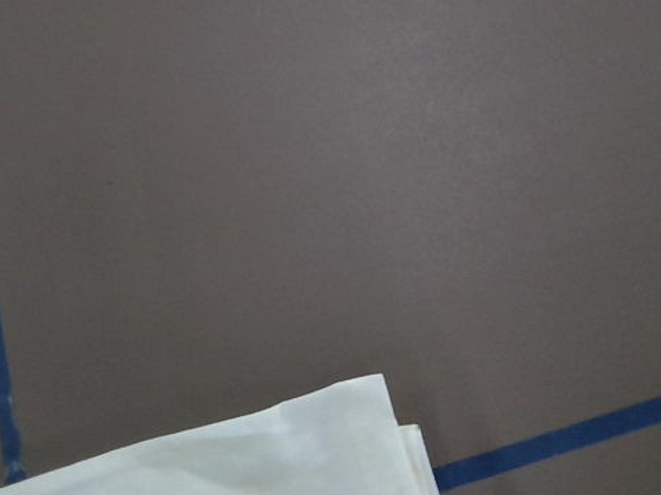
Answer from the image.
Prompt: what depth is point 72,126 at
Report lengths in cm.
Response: 34.5 cm from the camera.

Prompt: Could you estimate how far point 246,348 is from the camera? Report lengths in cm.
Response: 29.6 cm.

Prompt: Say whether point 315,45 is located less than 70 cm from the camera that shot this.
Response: Yes.

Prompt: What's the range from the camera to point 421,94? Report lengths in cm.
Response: About 32.9 cm.

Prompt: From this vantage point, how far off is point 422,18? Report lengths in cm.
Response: About 34.3 cm from the camera.

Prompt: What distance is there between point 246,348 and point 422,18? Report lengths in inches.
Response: They're about 7.7 in apart.

